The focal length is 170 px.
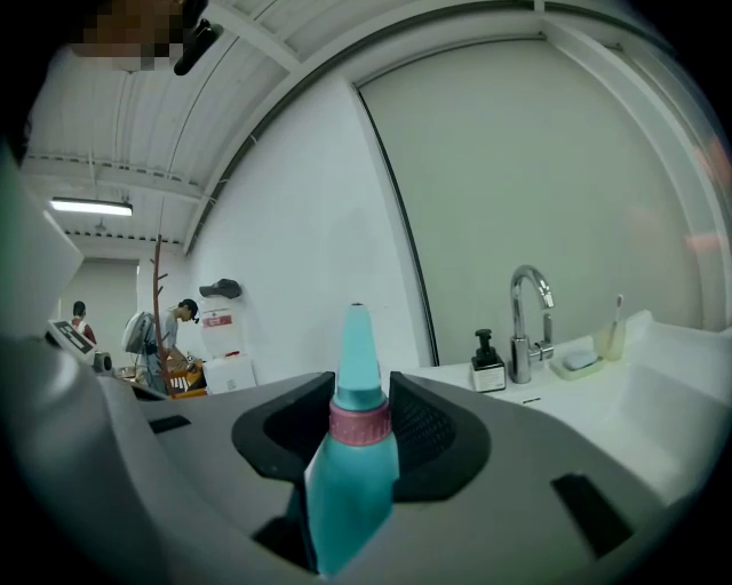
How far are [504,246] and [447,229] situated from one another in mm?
208

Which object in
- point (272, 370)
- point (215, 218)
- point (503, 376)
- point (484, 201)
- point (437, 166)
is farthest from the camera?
point (215, 218)

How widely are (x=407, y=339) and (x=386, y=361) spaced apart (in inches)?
4.17

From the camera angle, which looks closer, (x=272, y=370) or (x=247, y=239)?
(x=272, y=370)

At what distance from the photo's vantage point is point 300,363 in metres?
0.725

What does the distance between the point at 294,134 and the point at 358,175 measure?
0.753 meters

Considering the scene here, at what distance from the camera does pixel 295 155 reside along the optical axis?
800 mm

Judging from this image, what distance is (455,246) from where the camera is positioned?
56.4 centimetres

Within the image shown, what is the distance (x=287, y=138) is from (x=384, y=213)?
1.014 metres

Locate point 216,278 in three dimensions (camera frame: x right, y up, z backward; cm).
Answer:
(-147.5, 10.9, -138.1)

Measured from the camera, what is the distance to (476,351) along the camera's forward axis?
0.359 meters

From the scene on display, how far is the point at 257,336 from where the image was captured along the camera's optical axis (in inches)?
36.24

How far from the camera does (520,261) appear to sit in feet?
1.496

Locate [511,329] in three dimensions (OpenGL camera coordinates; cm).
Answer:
(47.6, -13.3, -46.4)

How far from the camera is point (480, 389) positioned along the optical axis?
31.3cm

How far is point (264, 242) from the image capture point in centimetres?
89.1

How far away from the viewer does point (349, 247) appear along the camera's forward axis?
1.963 feet

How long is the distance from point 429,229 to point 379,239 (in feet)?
0.710

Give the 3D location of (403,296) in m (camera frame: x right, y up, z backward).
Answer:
(0.106, -0.021, -0.501)

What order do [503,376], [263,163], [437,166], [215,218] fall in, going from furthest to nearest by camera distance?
[215,218] > [263,163] > [437,166] > [503,376]

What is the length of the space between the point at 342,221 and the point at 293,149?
28.09 inches

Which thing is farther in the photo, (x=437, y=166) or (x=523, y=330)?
(x=437, y=166)

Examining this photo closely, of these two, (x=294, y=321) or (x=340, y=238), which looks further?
(x=294, y=321)
